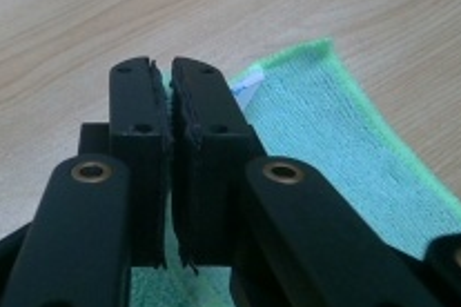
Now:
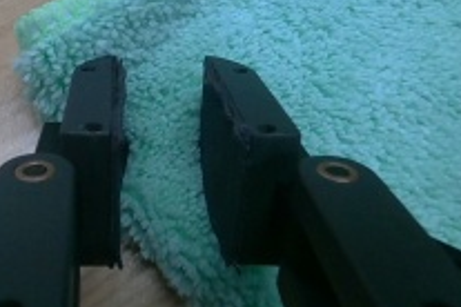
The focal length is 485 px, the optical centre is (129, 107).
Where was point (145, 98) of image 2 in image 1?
hidden
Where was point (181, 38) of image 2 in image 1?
hidden
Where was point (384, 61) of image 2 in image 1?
hidden
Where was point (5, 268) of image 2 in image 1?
on the gripper
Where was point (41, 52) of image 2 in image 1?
hidden
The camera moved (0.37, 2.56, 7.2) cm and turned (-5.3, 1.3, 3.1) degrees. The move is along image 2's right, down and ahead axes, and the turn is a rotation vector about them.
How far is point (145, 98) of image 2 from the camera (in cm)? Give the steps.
Same point in image 1: hidden, so can't triangulate
Estimated depth ≈ 10.3 cm
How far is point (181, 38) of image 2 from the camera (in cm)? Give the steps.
Same point in image 1: hidden, so can't triangulate
Estimated depth ≈ 10.8 cm
